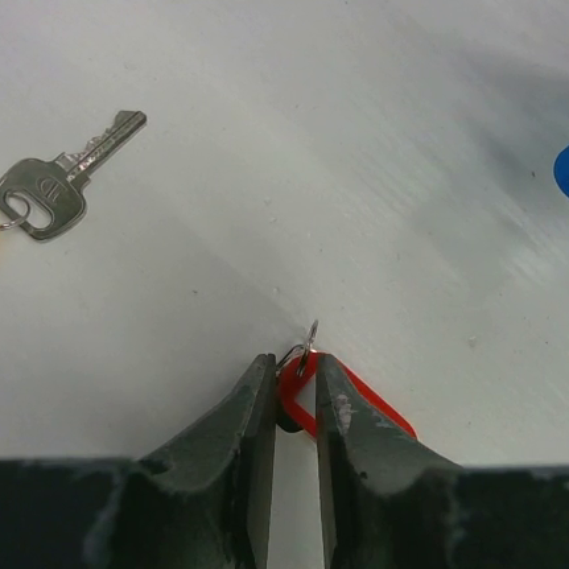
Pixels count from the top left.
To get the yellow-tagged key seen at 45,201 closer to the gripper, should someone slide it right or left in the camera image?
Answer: right
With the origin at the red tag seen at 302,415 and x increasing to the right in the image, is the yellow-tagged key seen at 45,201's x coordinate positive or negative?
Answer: negative
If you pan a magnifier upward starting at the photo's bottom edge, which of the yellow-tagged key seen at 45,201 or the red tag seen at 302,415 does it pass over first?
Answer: the red tag
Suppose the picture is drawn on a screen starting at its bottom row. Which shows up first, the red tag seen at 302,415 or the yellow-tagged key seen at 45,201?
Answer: the red tag
